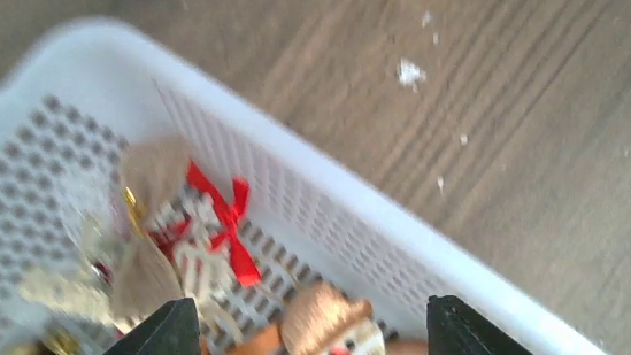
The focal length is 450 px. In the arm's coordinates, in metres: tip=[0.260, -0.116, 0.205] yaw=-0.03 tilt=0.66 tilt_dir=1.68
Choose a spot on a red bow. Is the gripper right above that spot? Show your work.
Red bow: pixel (229, 215)
Where the gripper would land: (346, 283)
Gap right in the picture ≈ -0.073 m
Gap up in the picture ≈ 0.044 m
Picture right, in the arm's axes = (cos(yaw), sin(yaw)) = (cos(-0.03), sin(-0.03)) = (1.000, -0.030)
Picture up, in the arm's axes = (-sin(yaw), cos(yaw)) = (0.030, 1.000)
Move = gap right × picture right + gap up × picture up = -0.073 × (1.000, -0.030) + 0.044 × (0.030, 1.000) = (-0.072, 0.046) m
Goal = tip + move = (0.260, -0.116) + (-0.072, 0.046) = (0.188, -0.070) m
Distance to move = √((-0.072)² + 0.046²) = 0.085 m
Lined up (within 0.02 m)? 0.085 ≥ 0.02, so no
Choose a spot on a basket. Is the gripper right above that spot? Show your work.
Basket: pixel (95, 87)
Where the gripper would land: (346, 283)
Gap right in the picture ≈ -0.128 m
Gap up in the picture ≈ 0.106 m
Picture right, in the arm's axes = (cos(yaw), sin(yaw)) = (cos(-0.03), sin(-0.03)) = (1.000, -0.030)
Picture up, in the arm's axes = (-sin(yaw), cos(yaw)) = (0.030, 1.000)
Move = gap right × picture right + gap up × picture up = -0.128 × (1.000, -0.030) + 0.106 × (0.030, 1.000) = (-0.125, 0.110) m
Goal = tip + move = (0.260, -0.116) + (-0.125, 0.110) = (0.135, -0.006) m
Distance to move = √((-0.125)² + 0.110²) = 0.167 m
Lined up (within 0.02 m)? 0.167 ≥ 0.02, so no
